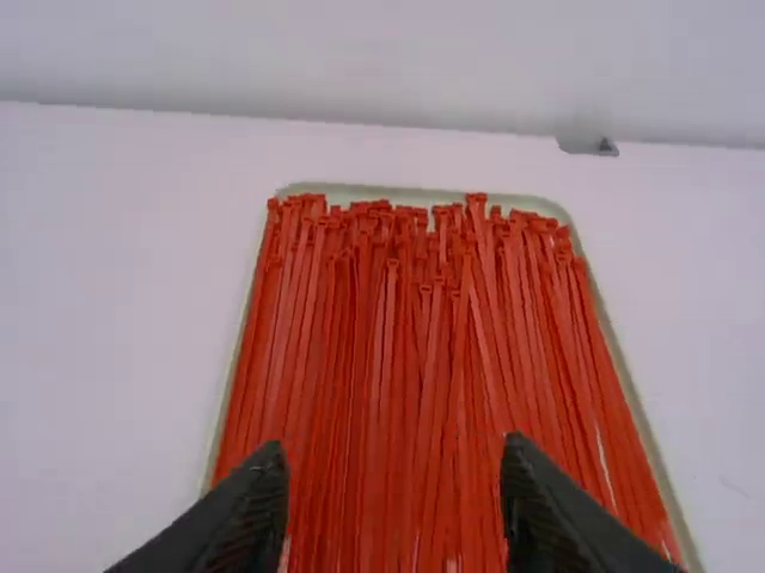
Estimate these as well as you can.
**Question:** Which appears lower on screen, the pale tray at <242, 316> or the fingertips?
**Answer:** The fingertips.

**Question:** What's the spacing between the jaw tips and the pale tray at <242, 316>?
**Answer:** Around 24.5 centimetres.

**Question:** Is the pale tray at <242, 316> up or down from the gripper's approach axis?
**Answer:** Down.

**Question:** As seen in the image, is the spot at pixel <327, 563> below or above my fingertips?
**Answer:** Below.

